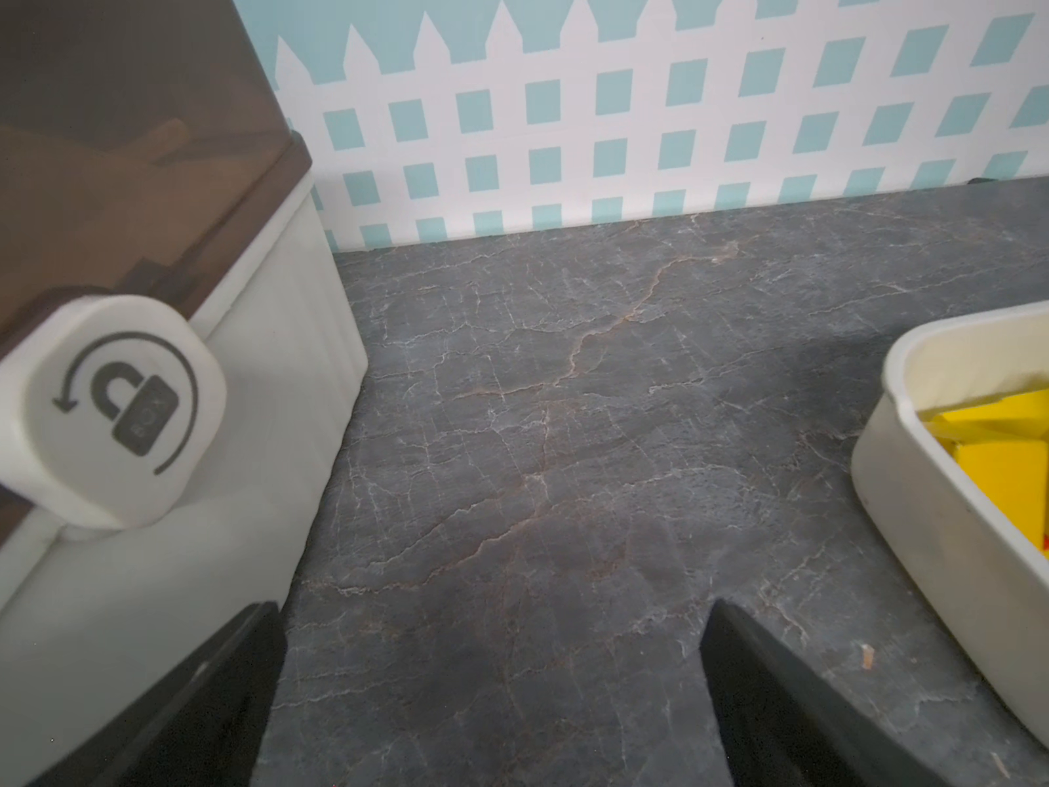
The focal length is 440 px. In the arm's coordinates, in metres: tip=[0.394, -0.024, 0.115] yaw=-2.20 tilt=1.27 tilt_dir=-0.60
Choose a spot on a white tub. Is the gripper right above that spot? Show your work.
White tub: at (956, 348)
Where the gripper would land: (520, 732)
Offset right in the picture ≈ 0.202 m
Offset up in the picture ≈ 0.114 m
Picture right, in the arm's axes = (cos(yaw), sin(yaw)) = (cos(-2.20), sin(-2.20)) = (-0.589, -0.808)
Picture up, in the arm's axes = (-sin(yaw), cos(yaw)) = (0.808, -0.589)
Move = offset right * picture right + offset up * picture up = 0.202 * (-0.589, -0.808) + 0.114 * (0.808, -0.589) = (-0.027, -0.230) m
Goal = tip + move = (0.394, -0.024) + (-0.027, -0.230) = (0.367, -0.254) m
Length of the move = sqrt((-0.027)^2 + (-0.230)^2) = 0.232 m
Lined up (within 0.02 m)? 0.232 >= 0.02, so no
